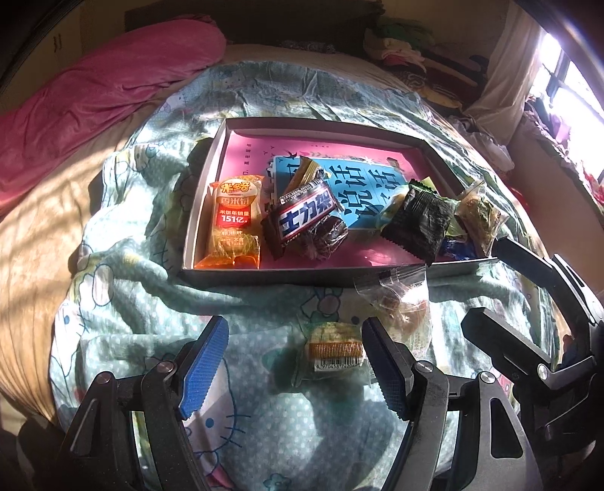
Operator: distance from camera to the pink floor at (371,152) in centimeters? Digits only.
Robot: 28.9
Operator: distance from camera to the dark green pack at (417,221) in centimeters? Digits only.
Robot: 15.8
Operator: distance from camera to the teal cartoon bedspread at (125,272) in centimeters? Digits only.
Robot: 14.1
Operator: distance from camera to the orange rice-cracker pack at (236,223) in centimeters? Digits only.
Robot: 16.5
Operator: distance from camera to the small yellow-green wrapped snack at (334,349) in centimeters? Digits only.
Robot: 13.3
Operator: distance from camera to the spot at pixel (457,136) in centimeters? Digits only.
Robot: 48.1
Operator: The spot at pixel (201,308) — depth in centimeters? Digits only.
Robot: 14.3
